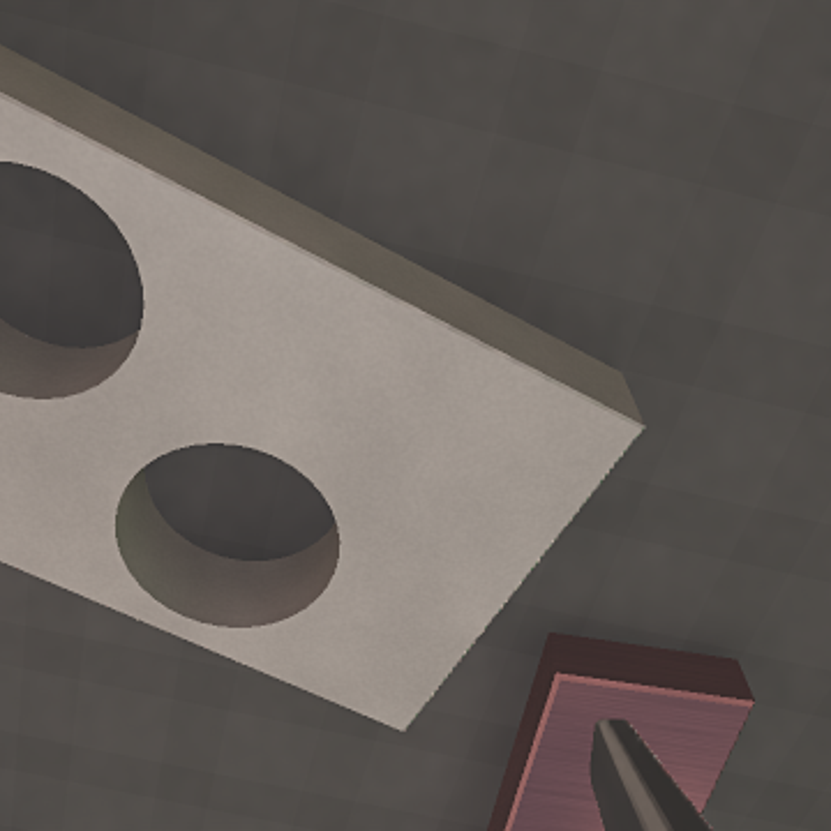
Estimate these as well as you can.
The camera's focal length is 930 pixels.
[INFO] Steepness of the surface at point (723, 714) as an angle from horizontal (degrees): 2
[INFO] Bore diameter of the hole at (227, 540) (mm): 36
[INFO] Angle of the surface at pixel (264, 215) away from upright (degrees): 1
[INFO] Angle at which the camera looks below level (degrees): 61
